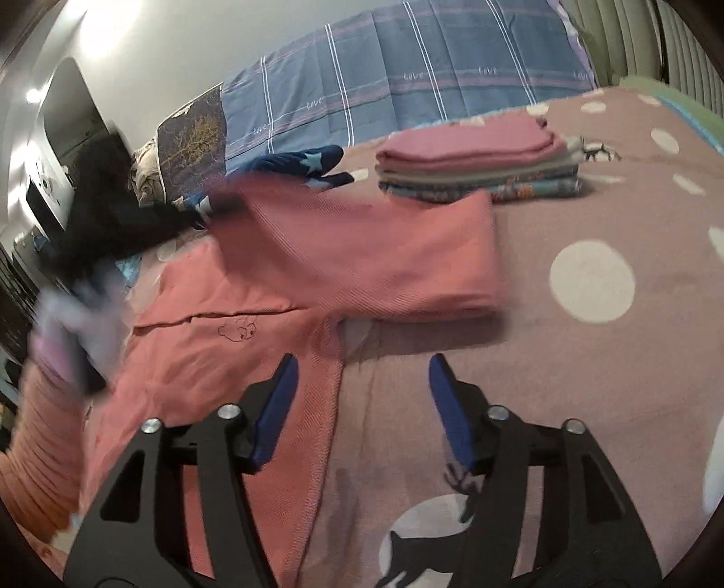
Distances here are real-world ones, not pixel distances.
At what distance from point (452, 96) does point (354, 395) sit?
88.1cm

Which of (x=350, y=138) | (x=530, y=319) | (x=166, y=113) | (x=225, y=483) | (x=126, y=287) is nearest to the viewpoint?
(x=225, y=483)

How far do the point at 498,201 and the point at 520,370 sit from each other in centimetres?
16.6

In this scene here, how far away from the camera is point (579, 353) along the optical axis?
0.124m

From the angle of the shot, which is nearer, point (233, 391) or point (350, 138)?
point (233, 391)

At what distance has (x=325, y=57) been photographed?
0.739m

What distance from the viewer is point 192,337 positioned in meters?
0.268

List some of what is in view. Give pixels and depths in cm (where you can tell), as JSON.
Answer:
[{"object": "blue plaid pillow", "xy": [407, 86], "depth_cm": 70.6}, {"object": "mauve polka-dot bedspread", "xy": [611, 190]}]

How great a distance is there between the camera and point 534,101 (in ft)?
1.979

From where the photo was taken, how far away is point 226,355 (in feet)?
0.763

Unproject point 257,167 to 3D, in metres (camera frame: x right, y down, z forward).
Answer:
(-0.153, -0.174, 0.358)

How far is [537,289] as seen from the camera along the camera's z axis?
0.538ft

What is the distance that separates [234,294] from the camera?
0.293m

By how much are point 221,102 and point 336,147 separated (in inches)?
35.93

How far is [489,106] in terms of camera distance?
0.656 m

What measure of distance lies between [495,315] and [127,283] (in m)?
0.849

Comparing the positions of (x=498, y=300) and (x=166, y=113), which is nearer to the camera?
(x=498, y=300)

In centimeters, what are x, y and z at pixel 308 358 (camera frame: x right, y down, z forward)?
(-4.0, 5.3, 19.8)
